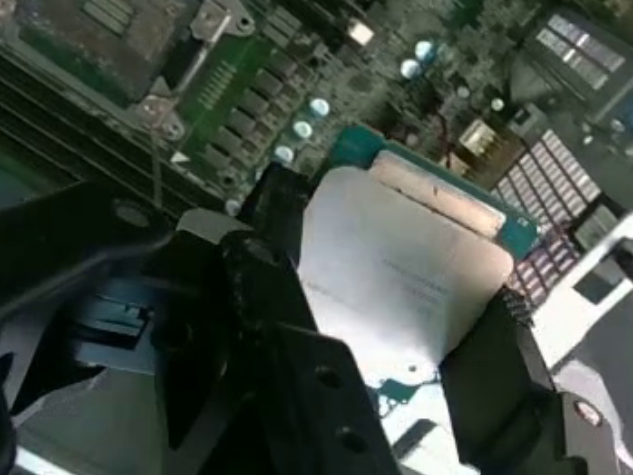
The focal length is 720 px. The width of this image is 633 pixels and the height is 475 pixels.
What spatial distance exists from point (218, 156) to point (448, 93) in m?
0.105

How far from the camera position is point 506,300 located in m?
0.146

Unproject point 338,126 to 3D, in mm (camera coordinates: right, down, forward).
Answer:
(10, -49, 325)

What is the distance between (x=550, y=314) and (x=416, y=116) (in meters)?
0.152

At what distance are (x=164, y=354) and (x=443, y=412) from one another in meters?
0.133

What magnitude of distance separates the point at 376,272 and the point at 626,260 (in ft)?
0.241

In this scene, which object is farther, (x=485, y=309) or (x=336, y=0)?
(x=336, y=0)

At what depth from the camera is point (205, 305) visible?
0.361ft

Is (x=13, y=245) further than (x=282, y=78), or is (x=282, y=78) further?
(x=282, y=78)

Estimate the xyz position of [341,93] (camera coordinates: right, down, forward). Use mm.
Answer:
(11, -62, 318)

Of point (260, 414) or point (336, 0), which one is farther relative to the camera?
point (336, 0)

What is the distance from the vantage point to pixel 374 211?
5.50 inches

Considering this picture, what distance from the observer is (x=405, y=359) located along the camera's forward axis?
0.155 meters

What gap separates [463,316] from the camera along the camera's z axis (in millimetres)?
150

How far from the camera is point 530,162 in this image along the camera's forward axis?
0.279 meters

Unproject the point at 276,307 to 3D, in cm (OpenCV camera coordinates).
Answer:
(-0.6, 1.0, 10.1)

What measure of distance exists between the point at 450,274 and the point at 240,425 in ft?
0.224

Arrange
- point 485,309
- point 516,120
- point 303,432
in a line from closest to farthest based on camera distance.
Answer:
point 303,432, point 485,309, point 516,120

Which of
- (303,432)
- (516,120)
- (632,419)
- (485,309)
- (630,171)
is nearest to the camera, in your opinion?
(303,432)

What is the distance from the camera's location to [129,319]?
4.21 inches

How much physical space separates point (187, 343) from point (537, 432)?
0.195ft

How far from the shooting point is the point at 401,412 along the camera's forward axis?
8.72 inches

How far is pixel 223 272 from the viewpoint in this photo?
0.108 metres
